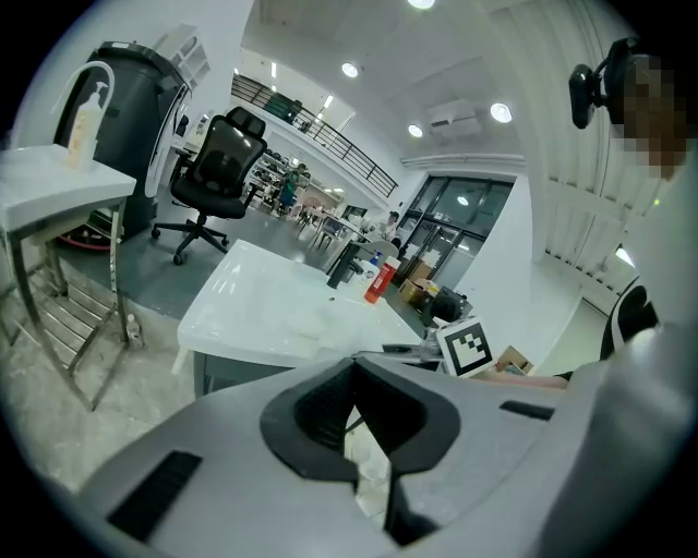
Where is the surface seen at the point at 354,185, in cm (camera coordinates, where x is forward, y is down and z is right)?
(584.7, -348.2, 19.7)

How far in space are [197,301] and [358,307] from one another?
0.48m

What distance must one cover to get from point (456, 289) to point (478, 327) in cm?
402.5

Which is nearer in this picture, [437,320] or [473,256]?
[437,320]

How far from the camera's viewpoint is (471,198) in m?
4.11

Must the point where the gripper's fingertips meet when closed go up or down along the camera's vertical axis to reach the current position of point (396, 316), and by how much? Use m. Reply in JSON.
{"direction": "down", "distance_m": 0.130}

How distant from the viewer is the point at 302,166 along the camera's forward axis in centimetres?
497.2

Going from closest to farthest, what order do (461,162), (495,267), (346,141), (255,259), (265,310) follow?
1. (265,310)
2. (255,259)
3. (495,267)
4. (461,162)
5. (346,141)

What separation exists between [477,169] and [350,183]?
4.35m

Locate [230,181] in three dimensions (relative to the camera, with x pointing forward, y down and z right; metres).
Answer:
(1.073, -0.785, -0.982)

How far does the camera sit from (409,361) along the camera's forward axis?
18.9cm

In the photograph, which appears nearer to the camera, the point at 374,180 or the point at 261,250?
the point at 261,250

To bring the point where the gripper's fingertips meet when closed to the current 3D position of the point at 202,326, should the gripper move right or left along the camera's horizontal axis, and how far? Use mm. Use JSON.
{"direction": "left", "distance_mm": 214}

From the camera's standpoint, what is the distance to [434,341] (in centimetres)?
21.3

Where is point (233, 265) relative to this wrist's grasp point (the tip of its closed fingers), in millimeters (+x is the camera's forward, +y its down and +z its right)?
(248, -81, -294)

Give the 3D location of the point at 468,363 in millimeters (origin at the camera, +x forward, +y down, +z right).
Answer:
(157, 103, 140)

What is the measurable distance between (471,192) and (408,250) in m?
2.83

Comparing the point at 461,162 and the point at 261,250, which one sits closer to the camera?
the point at 261,250

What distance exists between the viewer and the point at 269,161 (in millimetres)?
4589

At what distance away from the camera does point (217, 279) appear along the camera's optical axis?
0.911 ft

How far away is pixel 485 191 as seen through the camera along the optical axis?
3.74m

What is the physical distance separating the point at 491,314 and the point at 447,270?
1725mm

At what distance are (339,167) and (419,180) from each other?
10.037 feet

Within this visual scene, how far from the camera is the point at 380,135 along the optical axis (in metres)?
5.18

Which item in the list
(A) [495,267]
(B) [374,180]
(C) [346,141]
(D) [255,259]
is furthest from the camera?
(B) [374,180]

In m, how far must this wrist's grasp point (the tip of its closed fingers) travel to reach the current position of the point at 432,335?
0.17

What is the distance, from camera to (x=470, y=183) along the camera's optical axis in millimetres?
4263
